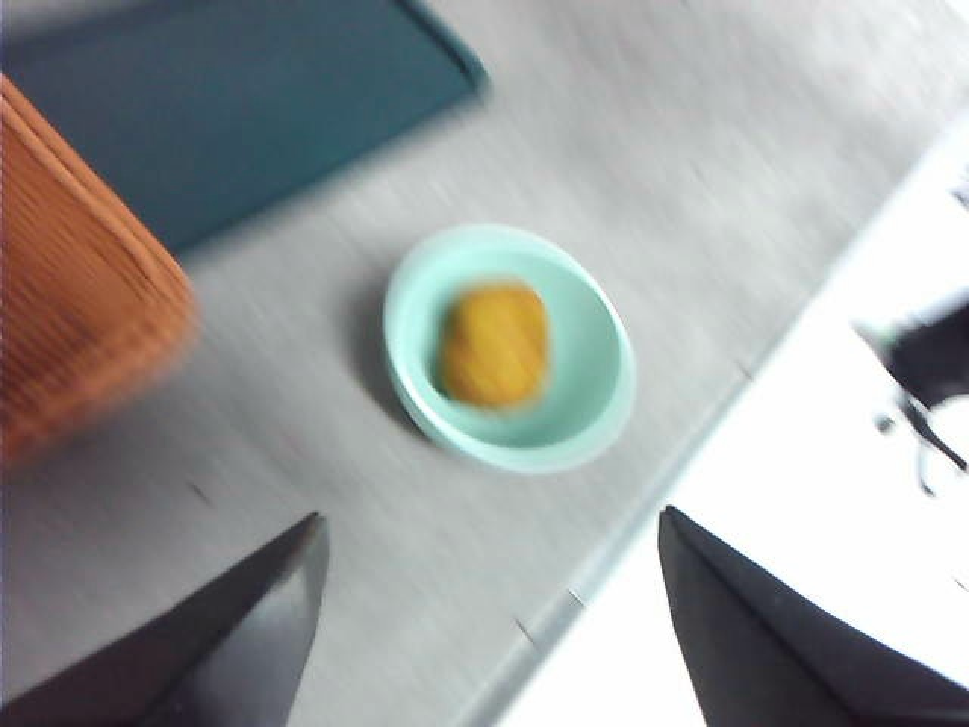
gripper-closest of the wicker basket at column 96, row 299 and the dark teal tray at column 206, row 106 - the wicker basket
finger-to-orange-brown fruit gap - 8.3 in
